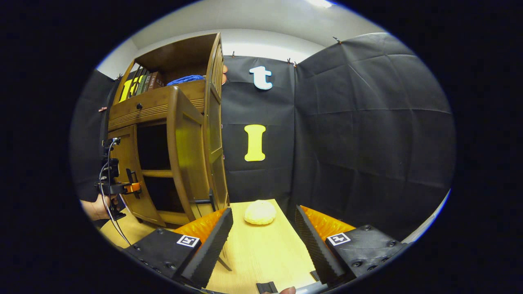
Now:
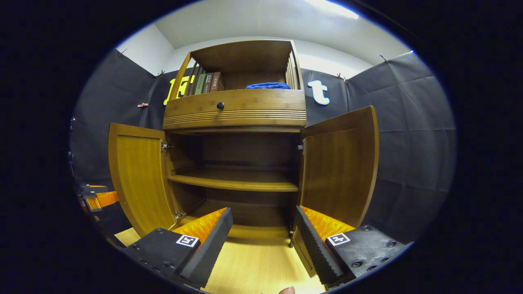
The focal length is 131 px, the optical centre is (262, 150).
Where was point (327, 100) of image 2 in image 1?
[269, 85]
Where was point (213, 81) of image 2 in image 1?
[151, 80]
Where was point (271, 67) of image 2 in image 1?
[205, 59]
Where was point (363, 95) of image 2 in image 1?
[310, 78]
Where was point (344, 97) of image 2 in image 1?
[291, 81]
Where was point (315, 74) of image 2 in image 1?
[260, 60]
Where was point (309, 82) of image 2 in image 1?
[250, 69]
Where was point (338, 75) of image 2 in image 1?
[288, 60]
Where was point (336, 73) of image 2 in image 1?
[285, 58]
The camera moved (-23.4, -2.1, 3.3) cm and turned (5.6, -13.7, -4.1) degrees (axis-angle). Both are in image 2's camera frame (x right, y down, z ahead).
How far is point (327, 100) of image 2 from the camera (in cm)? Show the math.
In image 1: (269, 85)
Lens distortion: too large to triangulate
Estimated depth ≈ 101.7 cm
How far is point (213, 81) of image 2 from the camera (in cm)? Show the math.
In image 1: (151, 80)
Lens distortion: too large to triangulate
Estimated depth ≈ 64.0 cm
